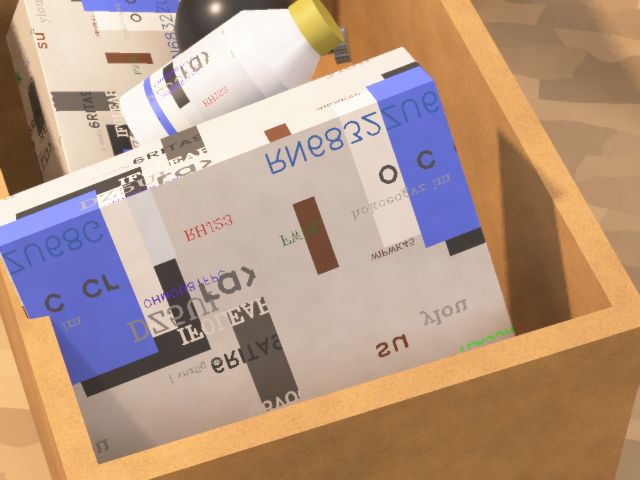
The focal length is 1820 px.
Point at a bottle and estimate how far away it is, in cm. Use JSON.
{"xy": [232, 69], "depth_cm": 89.2}
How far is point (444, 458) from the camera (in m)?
0.817
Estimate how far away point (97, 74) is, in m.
0.965
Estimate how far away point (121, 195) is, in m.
0.782
